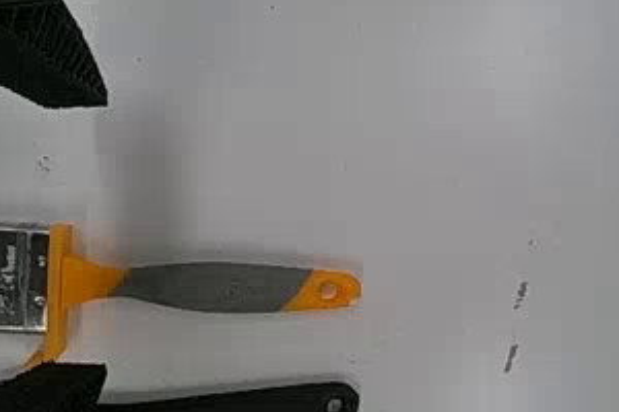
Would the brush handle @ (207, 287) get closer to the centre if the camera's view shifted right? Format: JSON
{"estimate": "no"}
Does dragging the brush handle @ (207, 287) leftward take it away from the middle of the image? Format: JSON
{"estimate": "yes"}
